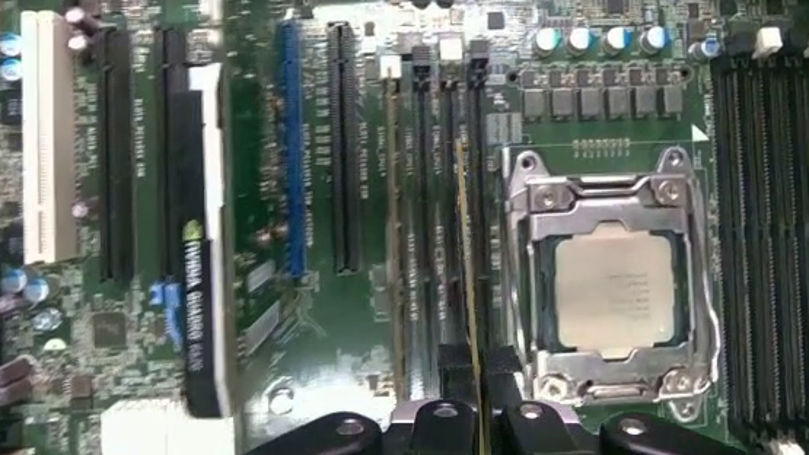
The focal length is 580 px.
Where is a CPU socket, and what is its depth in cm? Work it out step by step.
Location: (607, 288)
Edges: (608, 173), (612, 399)
Size in the image = sqrt((612 - 608)**2 + (399 - 173)**2) = 226 px
True size ~ 8.2 cm
Depth = focal length * true size / size in the image = 580 * 8.2 / 226 = 21.0 cm
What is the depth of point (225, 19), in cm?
14.2
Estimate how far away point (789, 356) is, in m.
0.214
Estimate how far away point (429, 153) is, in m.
0.211
